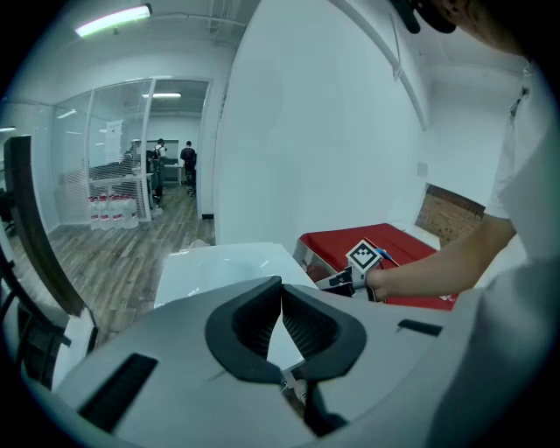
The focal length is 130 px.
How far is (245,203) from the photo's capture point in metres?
0.461

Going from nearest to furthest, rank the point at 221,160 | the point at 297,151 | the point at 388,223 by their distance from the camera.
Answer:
the point at 221,160 → the point at 297,151 → the point at 388,223

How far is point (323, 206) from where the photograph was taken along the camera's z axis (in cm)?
65.1

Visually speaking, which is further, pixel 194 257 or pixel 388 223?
pixel 388 223

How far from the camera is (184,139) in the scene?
3.603 metres

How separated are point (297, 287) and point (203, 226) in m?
2.258

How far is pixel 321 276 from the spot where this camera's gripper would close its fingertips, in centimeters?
30.1

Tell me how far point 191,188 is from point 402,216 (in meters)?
4.899

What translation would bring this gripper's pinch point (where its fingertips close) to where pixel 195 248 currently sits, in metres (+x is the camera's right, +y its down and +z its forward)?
(-0.208, 0.014, 0.168)

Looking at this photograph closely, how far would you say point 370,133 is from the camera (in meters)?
0.608

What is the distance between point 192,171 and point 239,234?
3.790 meters

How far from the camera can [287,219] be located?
57.8cm

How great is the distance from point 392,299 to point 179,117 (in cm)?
615.5

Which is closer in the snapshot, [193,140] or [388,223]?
[388,223]

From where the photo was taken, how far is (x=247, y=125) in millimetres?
354

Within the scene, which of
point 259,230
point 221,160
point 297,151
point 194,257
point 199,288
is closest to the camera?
point 199,288

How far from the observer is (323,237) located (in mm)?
667

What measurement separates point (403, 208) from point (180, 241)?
3.005m

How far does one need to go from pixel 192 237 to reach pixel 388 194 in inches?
92.45

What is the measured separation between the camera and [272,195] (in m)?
0.497

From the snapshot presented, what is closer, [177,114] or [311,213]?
[311,213]

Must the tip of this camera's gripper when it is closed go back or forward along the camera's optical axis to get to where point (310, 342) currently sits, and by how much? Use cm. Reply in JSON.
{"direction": "back", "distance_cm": 4.6}

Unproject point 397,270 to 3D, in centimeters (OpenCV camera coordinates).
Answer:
(27.8, 11.9, 24.2)

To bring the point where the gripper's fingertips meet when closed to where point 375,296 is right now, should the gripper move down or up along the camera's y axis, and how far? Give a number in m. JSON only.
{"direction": "down", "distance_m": 0.132}

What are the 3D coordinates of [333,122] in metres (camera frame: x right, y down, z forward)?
(0.234, -0.431, 0.481)

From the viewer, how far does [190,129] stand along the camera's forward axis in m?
3.535

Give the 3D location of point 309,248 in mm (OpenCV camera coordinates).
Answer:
(140, 138, 626)
